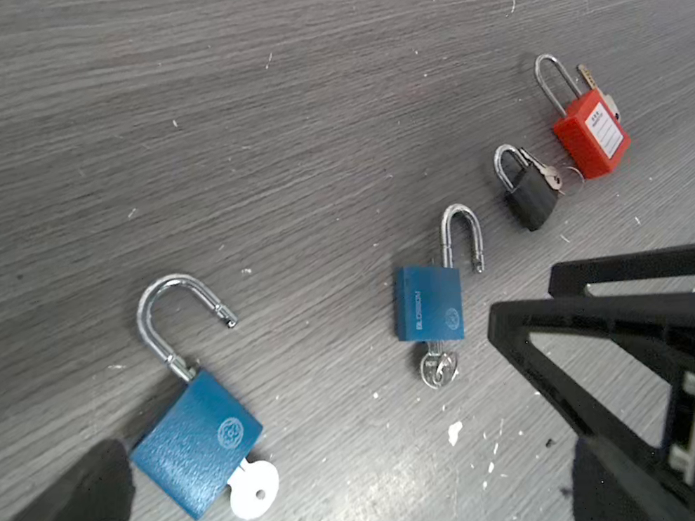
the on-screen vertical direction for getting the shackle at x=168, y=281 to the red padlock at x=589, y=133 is up
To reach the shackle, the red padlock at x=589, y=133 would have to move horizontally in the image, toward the left.
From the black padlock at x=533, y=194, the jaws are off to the left as seen in the photo.
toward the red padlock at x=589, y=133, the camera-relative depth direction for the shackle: farther
